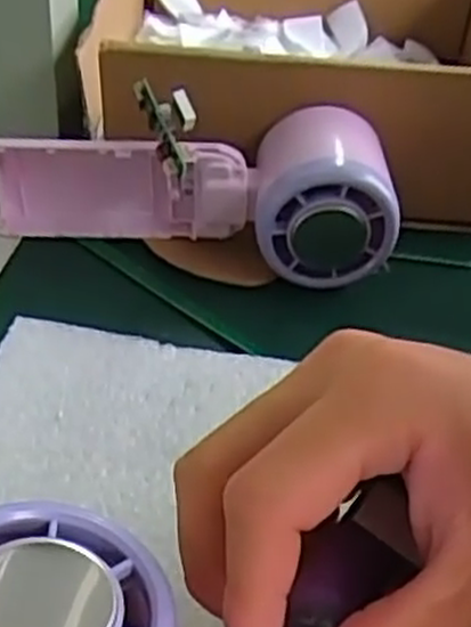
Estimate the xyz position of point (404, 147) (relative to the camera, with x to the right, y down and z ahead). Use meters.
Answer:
(0.073, -0.071, 0.393)

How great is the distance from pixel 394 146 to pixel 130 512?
0.695 feet

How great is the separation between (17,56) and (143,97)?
0.089m

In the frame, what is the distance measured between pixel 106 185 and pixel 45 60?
0.243 feet

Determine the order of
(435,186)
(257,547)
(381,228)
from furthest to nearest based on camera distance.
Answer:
(435,186)
(381,228)
(257,547)

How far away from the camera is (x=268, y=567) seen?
17.4 cm

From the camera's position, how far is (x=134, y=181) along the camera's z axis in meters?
0.370

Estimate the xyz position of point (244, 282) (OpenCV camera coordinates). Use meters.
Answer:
(0.004, -0.013, 0.369)

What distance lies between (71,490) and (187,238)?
14.9cm

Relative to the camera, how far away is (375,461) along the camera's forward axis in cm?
17.9

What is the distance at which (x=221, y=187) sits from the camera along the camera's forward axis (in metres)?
0.364

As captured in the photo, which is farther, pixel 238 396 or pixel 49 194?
pixel 49 194

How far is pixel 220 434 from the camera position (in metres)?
0.204

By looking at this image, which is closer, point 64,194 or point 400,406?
point 400,406

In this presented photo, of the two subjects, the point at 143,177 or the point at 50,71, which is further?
the point at 50,71

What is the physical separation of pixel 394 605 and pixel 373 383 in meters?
0.048

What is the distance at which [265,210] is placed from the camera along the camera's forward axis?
0.355 metres

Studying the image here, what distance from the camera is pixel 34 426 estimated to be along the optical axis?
0.933 feet

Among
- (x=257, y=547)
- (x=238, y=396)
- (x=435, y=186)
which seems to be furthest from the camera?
(x=435, y=186)

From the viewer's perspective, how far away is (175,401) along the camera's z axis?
29.9 centimetres

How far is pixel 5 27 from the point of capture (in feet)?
1.308

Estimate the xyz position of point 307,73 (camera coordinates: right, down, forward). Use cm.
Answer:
(2.9, -9.7, 37.5)

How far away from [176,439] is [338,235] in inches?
4.60
